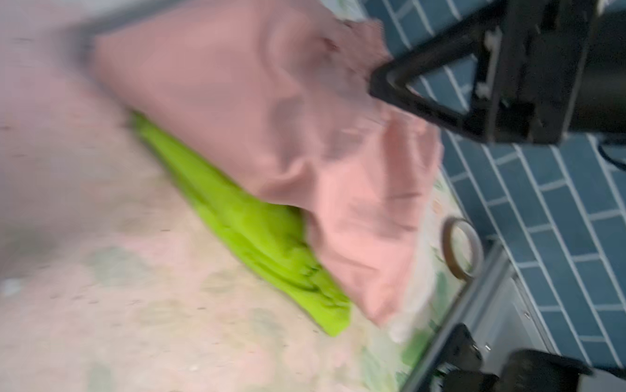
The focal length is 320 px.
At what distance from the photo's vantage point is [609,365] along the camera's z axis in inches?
23.06

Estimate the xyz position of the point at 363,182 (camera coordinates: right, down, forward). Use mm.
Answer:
(43, -9, 285)

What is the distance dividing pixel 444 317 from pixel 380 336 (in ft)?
0.47

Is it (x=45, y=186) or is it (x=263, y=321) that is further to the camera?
(x=263, y=321)

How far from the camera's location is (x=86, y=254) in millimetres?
224

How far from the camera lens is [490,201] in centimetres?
59.4

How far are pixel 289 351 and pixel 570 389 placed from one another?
0.26m

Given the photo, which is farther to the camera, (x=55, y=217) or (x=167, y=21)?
(x=167, y=21)

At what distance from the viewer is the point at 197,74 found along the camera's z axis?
24.4 centimetres

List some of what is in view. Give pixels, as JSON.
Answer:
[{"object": "thin tape ring", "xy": [445, 244]}]

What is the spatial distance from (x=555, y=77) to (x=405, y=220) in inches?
6.66

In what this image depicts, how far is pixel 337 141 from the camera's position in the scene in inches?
10.50

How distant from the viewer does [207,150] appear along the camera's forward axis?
238 mm

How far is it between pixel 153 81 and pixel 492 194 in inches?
22.24

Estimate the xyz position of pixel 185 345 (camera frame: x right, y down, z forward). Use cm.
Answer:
(-10.7, 11.7, 24.6)

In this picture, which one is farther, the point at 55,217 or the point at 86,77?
the point at 86,77

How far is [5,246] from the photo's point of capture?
0.651 ft

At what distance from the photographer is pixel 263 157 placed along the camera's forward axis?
9.35 inches
